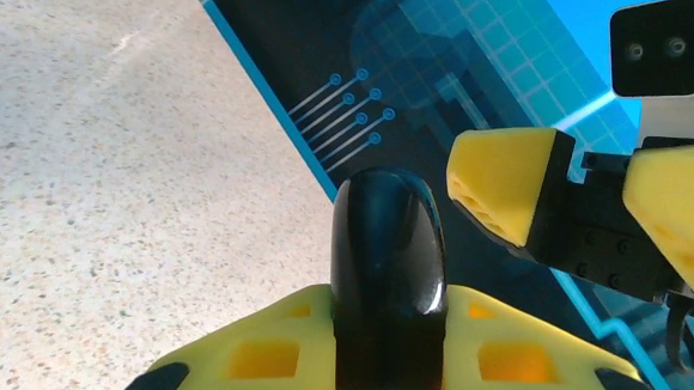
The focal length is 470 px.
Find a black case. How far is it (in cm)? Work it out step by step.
Location: (389, 302)
Endpoints: (331, 300), (445, 296)
Apparent span = sqrt((445 - 331)^2 + (300 - 296)^2) = 114 px
Real span: about 1.9 cm
Distance = focal length * real span / apparent span = 470 * 1.9 / 114 = 7.8 cm
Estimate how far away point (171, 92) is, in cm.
48.4
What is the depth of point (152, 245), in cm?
34.4
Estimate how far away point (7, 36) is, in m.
0.342
